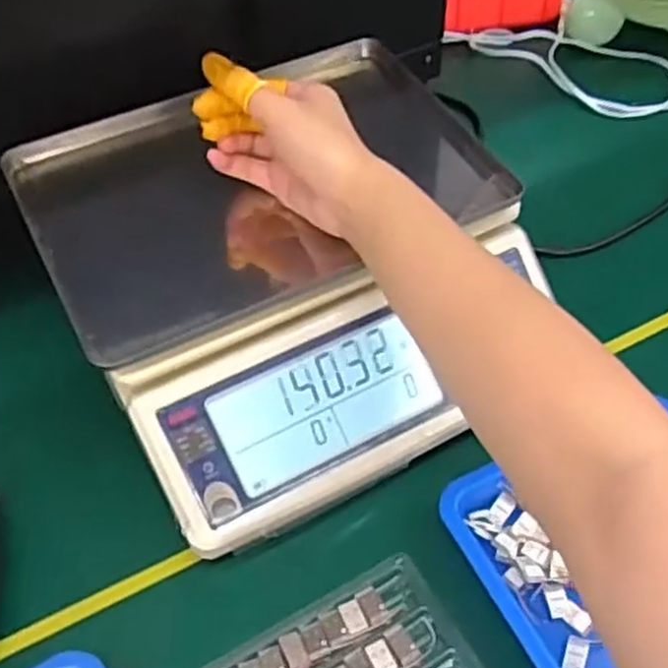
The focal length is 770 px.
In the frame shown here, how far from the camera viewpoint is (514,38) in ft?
2.563

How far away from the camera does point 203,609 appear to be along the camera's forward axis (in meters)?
0.447

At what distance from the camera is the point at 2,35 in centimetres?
57.6

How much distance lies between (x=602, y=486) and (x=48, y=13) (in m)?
0.519

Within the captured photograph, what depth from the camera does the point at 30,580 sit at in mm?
462

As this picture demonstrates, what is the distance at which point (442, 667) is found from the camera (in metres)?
0.405

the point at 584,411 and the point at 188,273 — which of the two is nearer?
the point at 584,411

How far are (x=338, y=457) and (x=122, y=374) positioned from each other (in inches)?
5.26

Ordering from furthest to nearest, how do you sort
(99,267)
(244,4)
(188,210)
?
(244,4)
(188,210)
(99,267)

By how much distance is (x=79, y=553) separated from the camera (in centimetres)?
48.9

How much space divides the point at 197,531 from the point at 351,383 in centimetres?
12.6

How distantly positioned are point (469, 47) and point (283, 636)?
0.604 meters

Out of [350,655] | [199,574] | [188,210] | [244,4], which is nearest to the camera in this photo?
[350,655]

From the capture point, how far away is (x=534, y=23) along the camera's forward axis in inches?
31.34

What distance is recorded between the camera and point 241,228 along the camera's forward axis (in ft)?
1.729

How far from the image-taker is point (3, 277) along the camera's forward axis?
1.979ft

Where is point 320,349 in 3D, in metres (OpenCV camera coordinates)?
(-0.008, 0.010, 0.467)

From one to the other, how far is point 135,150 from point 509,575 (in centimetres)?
36.6

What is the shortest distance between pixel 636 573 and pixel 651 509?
2.3 centimetres

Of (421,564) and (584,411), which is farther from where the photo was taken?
(421,564)

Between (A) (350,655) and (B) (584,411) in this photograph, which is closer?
(B) (584,411)

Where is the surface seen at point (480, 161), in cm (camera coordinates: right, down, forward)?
(9.8, -11.4, 51.3)

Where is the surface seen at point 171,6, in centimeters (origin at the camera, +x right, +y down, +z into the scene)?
(-12.2, -24.8, 61.5)
